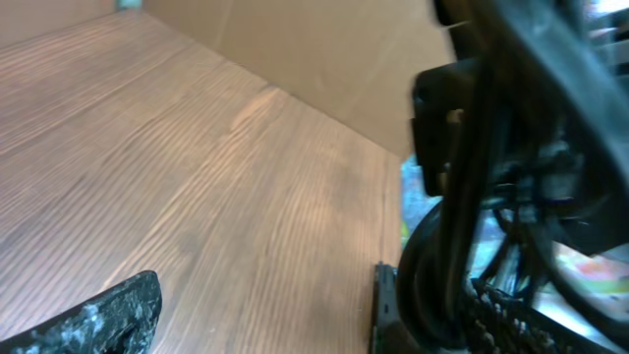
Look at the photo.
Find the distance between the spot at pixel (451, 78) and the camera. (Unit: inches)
6.0in.
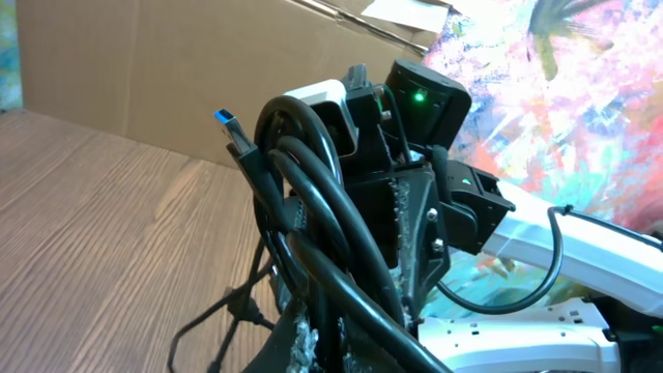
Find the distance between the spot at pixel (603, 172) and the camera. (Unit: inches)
37.9in.
